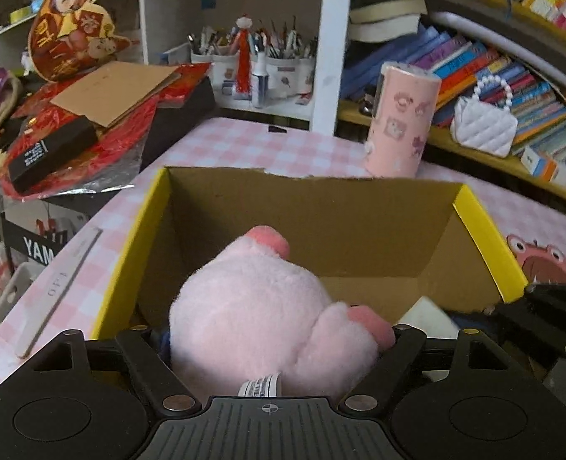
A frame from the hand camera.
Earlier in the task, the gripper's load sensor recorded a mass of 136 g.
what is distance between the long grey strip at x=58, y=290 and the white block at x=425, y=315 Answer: Roughly 12.8 inches.
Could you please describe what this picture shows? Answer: A black gripper is at a fluffy pink plush toy in an open box on a checked tablecloth, with a printed canister, a row of books and containers of pens in the background.
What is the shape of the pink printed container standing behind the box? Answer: The pink printed container is cylindrical.
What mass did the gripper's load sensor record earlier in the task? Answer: The load sensor recorded a mass of 136 g.
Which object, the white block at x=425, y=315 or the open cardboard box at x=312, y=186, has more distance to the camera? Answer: The open cardboard box.
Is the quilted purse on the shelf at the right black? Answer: No, the quilted purse on the shelf is white.
